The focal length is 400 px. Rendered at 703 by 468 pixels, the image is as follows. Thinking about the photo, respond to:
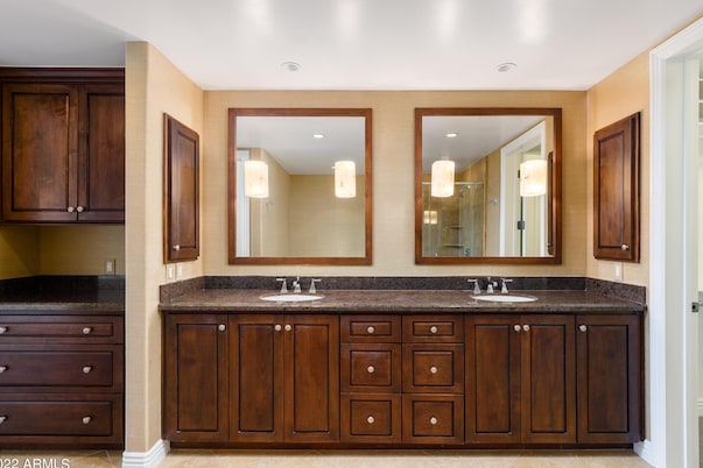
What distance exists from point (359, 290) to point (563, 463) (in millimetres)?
1654

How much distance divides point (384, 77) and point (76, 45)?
6.19 feet

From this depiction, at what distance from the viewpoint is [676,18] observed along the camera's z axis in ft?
6.68

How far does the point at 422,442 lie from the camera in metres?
2.40

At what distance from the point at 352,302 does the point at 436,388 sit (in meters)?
0.72

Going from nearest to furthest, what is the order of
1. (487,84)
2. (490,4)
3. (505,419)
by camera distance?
(490,4) → (505,419) → (487,84)

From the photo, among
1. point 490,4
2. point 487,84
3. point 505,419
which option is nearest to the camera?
point 490,4

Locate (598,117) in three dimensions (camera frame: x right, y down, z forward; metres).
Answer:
(1.78, -0.84, 2.86)

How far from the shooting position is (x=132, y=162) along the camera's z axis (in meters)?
2.33

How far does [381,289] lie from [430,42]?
168 centimetres

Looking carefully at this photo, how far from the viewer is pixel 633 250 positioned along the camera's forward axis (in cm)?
241

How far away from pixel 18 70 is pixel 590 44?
3598mm

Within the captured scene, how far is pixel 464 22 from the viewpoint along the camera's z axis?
2083mm

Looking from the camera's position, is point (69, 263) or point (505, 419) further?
point (69, 263)

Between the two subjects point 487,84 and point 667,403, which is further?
point 487,84

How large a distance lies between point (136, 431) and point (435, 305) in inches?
73.6

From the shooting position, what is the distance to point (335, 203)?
300cm

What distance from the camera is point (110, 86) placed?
8.81 feet

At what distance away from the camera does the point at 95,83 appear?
106 inches

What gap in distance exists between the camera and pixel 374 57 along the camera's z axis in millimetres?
2492

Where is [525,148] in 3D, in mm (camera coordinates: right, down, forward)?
(1302, -641, 2992)

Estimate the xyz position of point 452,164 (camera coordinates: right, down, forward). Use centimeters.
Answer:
(76, -52, 298)
